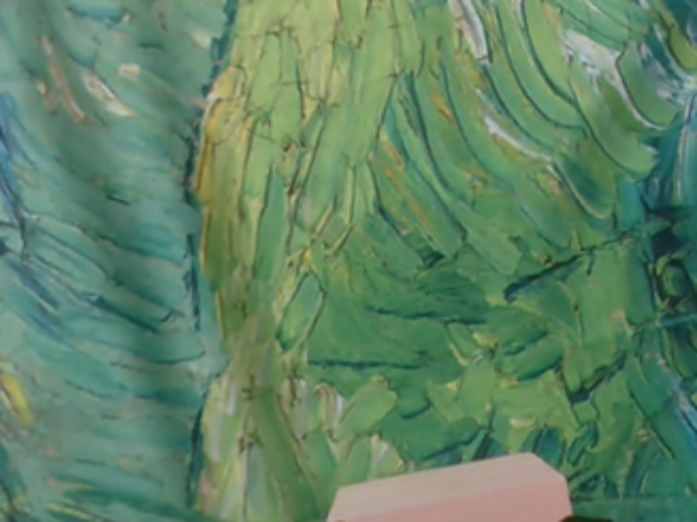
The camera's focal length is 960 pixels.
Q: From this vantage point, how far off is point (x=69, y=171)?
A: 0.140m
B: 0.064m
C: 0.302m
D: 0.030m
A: C: 0.302m
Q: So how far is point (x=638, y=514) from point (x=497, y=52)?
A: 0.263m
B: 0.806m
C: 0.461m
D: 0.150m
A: D: 0.150m
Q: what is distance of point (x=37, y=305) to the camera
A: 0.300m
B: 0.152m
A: A: 0.300m
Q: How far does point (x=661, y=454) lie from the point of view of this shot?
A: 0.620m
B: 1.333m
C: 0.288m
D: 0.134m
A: C: 0.288m
